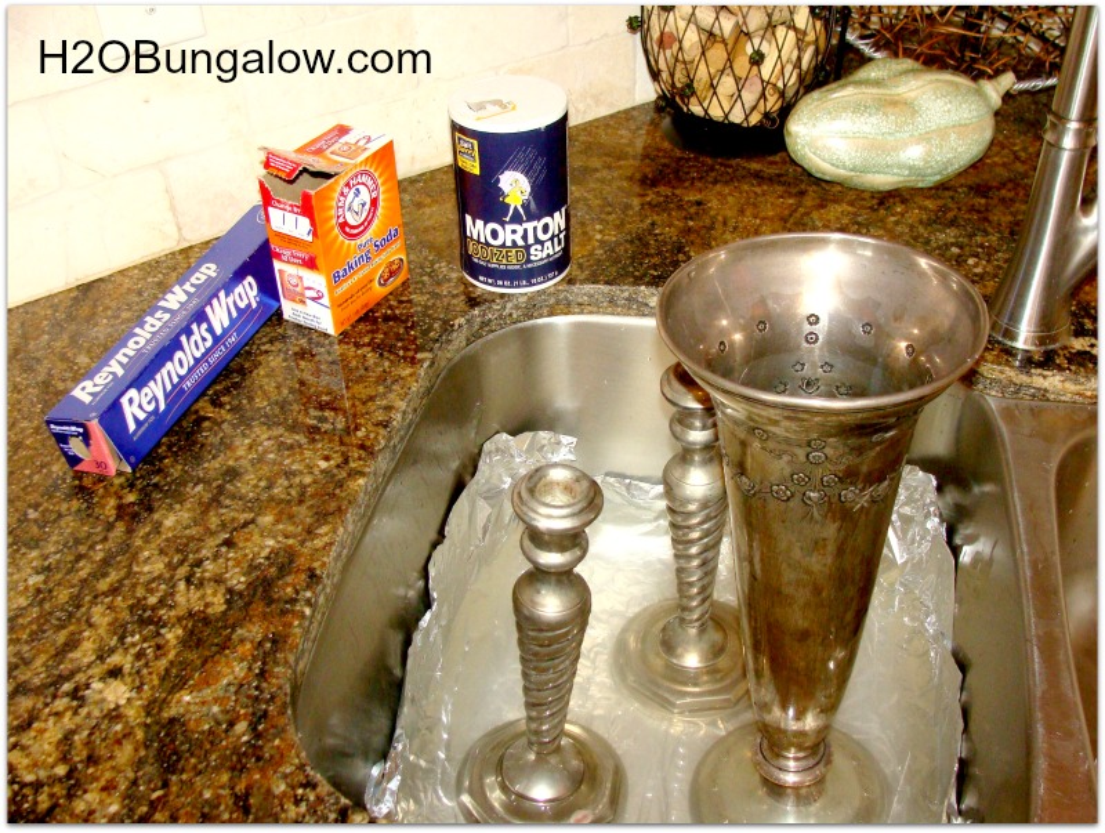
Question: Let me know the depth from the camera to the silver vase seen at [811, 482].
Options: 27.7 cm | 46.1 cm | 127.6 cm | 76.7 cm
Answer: 76.7 cm

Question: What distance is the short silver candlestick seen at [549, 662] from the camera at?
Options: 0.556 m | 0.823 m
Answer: 0.823 m

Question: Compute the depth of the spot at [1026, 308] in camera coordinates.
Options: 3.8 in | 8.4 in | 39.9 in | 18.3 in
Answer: 39.9 in

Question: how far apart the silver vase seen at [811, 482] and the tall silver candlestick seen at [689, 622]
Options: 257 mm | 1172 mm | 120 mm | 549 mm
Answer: 257 mm

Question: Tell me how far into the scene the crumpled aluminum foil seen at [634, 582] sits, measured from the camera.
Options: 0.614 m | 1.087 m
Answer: 1.087 m

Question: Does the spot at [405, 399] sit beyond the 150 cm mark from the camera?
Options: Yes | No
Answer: No

